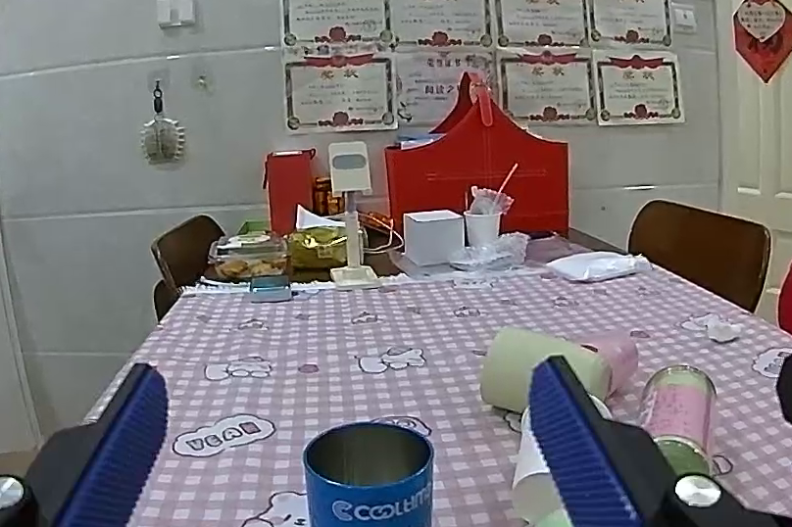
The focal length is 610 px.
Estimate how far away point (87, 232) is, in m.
1.50
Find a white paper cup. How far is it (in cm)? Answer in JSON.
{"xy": [478, 222], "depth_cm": 112.3}
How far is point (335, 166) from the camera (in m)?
0.99
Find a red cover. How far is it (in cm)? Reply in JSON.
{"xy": [478, 143], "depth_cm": 128.8}
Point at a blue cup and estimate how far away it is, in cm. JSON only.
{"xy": [375, 523], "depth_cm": 25.8}
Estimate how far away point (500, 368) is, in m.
0.51
